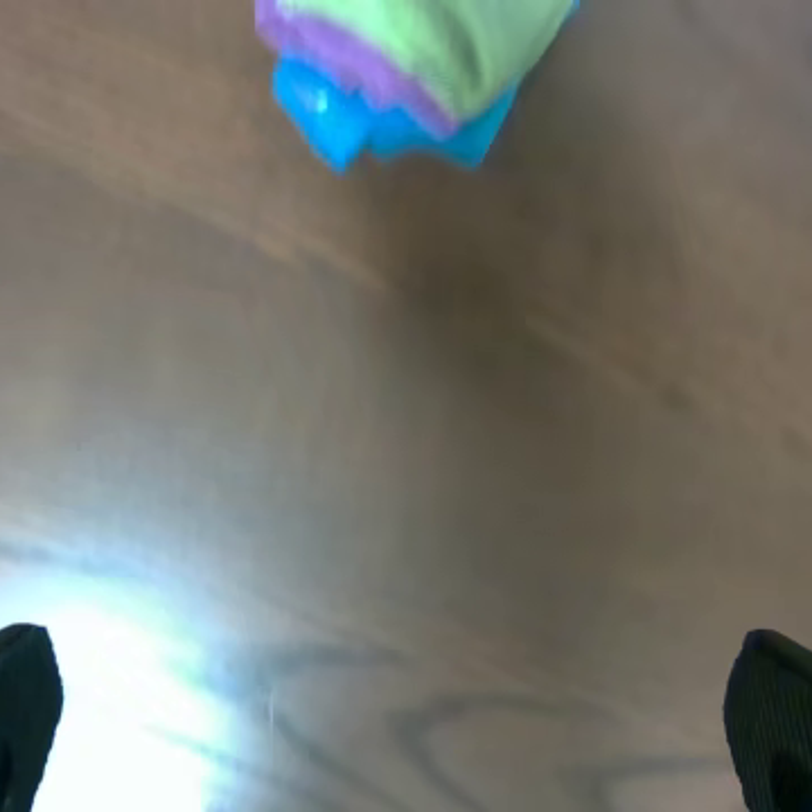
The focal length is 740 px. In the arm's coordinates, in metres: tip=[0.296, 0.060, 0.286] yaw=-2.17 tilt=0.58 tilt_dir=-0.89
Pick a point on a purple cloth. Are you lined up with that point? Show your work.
Purple cloth: pixel (307, 37)
Where the gripper would land: (275, 522)
Offset right in the picture ≈ 0.003 m
Offset up in the picture ≈ 0.220 m
Picture right, in the arm's axes = (cos(yaw), sin(yaw)) = (cos(-2.17), sin(-2.17)) = (-0.564, -0.826)
Picture up, in the arm's axes = (-sin(yaw), cos(yaw)) = (0.826, -0.564)
Move = offset right * picture right + offset up * picture up = 0.003 * (-0.564, -0.826) + 0.220 * (0.826, -0.564) = (0.180, -0.127) m
Goal = tip + move = (0.296, 0.060) + (0.180, -0.127) = (0.476, -0.067) m
Distance to move = sqrt(0.180^2 + (-0.127)^2) = 0.220 m
Lined up (within 0.02 m)? 0.220 >= 0.02, so no
